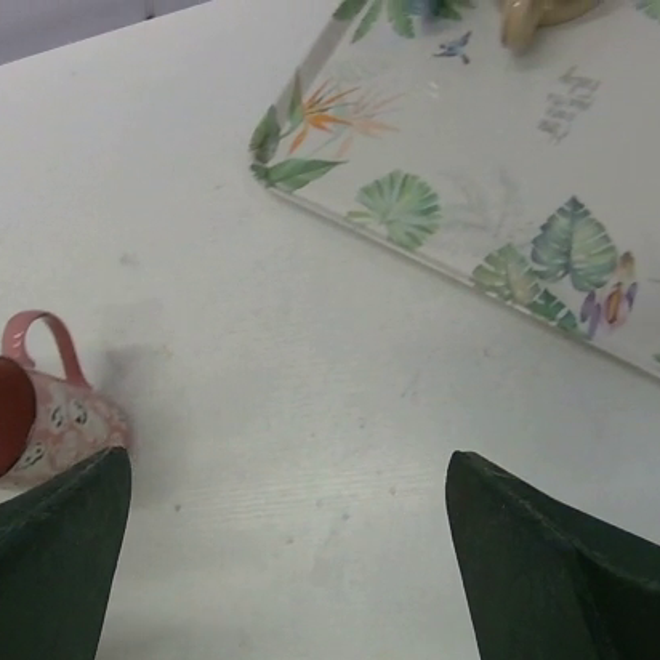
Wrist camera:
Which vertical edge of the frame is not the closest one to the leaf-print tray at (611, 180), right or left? left
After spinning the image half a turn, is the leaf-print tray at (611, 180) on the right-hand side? no
